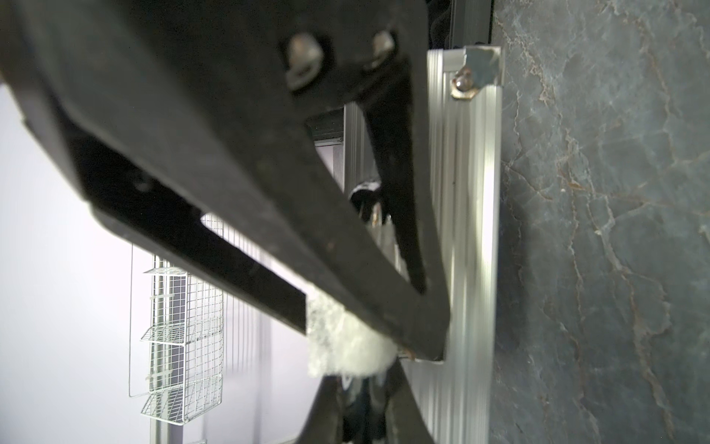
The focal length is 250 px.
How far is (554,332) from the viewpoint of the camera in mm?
186

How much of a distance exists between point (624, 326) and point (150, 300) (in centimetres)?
70.9

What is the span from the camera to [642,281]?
14.3 cm

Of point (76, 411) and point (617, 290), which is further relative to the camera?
point (76, 411)

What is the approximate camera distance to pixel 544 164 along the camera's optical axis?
19.1 cm

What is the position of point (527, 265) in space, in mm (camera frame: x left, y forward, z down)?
(-141, 203, 33)

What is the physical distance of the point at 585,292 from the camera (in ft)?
0.552

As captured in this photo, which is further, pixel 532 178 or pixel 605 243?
pixel 532 178

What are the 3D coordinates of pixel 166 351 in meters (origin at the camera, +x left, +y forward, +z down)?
(0.397, 0.535, 0.255)

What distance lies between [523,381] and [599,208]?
14.1 centimetres

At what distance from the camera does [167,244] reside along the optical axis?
68 mm

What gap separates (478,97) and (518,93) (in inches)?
6.42

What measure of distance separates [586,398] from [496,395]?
77 millimetres

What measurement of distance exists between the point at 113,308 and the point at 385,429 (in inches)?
26.68

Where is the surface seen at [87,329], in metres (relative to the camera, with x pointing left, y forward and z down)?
(0.526, 0.499, 0.196)

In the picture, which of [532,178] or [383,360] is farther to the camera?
[532,178]

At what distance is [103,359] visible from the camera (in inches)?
19.91

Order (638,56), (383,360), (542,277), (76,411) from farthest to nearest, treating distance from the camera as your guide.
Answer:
(76,411)
(542,277)
(638,56)
(383,360)

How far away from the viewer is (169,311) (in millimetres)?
539

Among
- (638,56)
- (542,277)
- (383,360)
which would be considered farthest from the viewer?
(542,277)

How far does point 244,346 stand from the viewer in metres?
0.603

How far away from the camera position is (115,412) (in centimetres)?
50.7

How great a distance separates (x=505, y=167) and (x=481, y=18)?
0.127 m
